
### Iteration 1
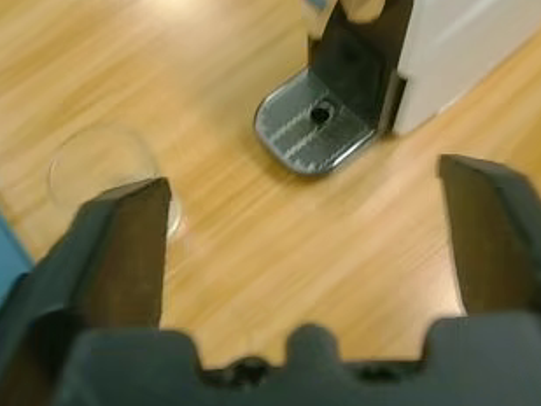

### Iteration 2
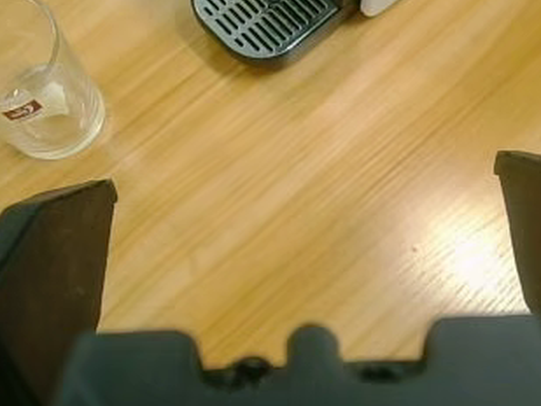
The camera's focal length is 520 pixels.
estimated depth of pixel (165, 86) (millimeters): 365
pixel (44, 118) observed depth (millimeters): 297
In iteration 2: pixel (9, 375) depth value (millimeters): 81
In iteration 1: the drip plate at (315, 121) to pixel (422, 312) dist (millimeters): 172
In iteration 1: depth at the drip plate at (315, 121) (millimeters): 422
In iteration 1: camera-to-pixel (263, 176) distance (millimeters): 436
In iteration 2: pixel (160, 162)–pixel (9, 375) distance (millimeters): 276
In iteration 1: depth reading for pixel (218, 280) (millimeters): 406
